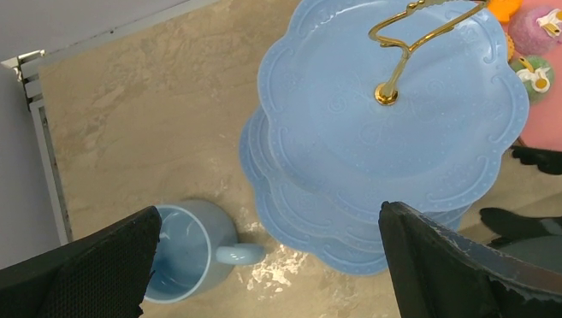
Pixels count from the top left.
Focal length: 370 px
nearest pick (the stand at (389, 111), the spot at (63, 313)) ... The spot at (63, 313).
